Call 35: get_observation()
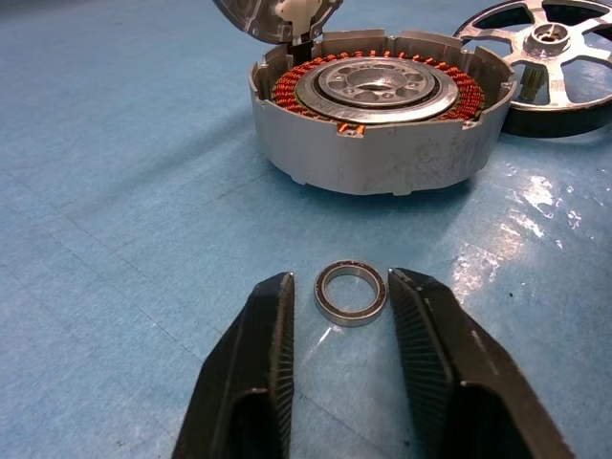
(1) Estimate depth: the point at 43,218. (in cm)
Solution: Approximately 13.7 centimetres
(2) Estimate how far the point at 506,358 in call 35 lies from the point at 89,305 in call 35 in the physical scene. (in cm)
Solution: Approximately 10.8 centimetres
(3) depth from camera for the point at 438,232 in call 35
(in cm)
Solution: Approximately 12.7 centimetres
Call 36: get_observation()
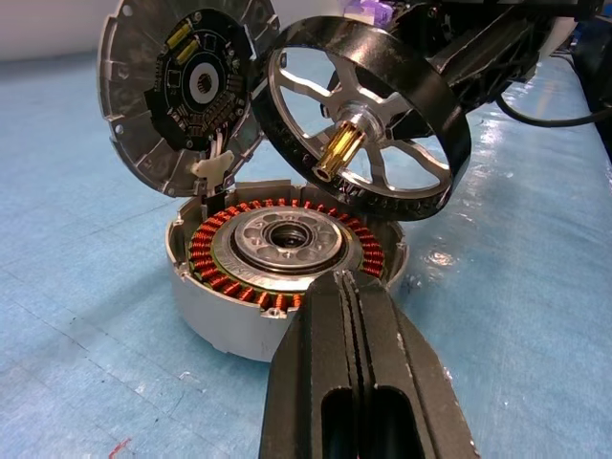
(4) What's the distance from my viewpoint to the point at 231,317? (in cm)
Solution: Approximately 12.1 centimetres
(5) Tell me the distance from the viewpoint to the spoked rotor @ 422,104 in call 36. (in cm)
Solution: Approximately 10.5 centimetres
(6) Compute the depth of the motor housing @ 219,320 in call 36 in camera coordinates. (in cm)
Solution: Approximately 12.4 centimetres
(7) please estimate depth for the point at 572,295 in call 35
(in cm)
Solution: Approximately 10.9 centimetres
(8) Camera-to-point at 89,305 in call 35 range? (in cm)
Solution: Approximately 11.0 centimetres
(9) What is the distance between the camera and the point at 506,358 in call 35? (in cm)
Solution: Approximately 6.3 centimetres
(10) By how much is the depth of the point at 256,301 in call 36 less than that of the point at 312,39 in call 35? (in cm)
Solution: 4.0 centimetres
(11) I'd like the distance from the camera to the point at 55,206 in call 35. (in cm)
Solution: Approximately 14.2 centimetres
